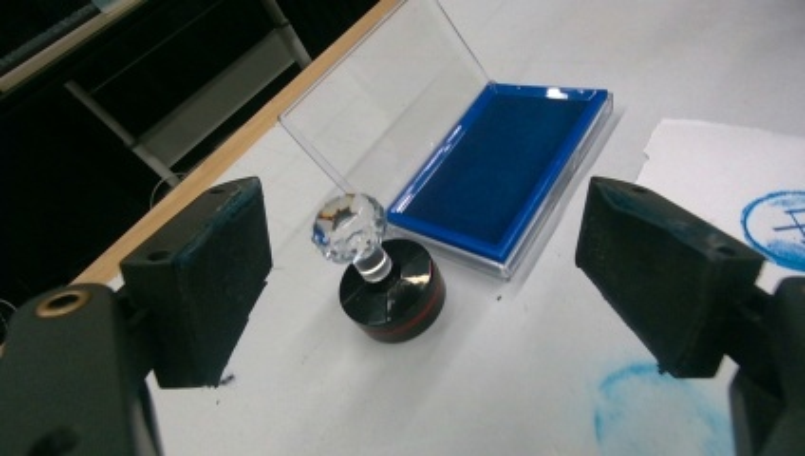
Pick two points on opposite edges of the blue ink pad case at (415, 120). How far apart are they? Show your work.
True size ≈ 14.9 cm
Endpoints: (327, 73), (560, 197)
Apparent size = sqrt((560 - 327)^2 + (197 - 73)^2) = 264 px
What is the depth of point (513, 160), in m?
0.242
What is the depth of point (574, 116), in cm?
24.5
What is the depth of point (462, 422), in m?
0.174
